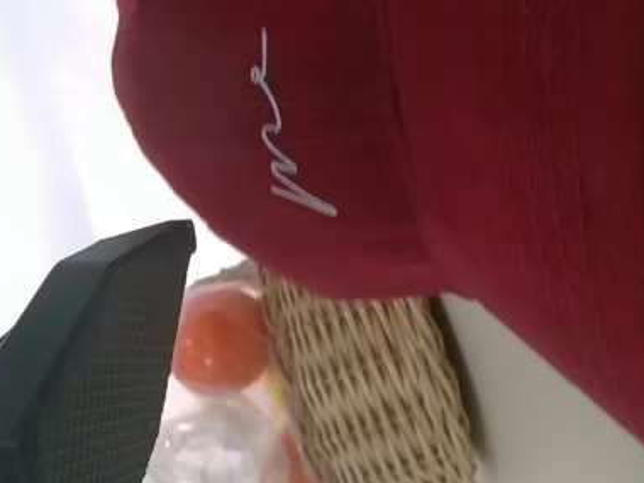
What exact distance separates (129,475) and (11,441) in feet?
0.08

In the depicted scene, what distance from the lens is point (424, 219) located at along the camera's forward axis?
0.492 feet

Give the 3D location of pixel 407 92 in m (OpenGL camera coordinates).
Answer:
(0.017, 0.030, -0.132)

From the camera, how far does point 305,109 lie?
0.15 metres

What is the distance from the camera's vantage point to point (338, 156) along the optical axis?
0.508 ft

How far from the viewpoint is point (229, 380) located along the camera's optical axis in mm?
388

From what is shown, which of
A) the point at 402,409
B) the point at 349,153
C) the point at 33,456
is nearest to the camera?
the point at 33,456

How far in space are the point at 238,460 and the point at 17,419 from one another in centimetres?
35.4

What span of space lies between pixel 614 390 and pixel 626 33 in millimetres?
49

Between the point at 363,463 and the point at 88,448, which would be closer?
the point at 88,448

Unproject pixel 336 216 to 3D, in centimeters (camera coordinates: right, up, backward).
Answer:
(0.4, 0.7, -16.7)

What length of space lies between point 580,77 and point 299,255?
0.398 ft

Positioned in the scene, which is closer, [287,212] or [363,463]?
[287,212]

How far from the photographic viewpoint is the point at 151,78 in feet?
0.61

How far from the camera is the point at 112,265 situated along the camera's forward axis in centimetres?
8.0

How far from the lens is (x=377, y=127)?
14.3 centimetres

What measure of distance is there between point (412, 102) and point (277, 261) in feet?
0.26

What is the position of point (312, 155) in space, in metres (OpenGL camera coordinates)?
(-0.002, 0.021, -0.160)

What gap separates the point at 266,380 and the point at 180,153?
0.745 feet

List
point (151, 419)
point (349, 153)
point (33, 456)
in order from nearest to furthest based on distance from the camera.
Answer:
point (33, 456) < point (151, 419) < point (349, 153)

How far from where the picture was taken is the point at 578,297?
0.289ft

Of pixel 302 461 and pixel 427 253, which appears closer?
pixel 427 253

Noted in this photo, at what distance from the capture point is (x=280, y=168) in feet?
0.56
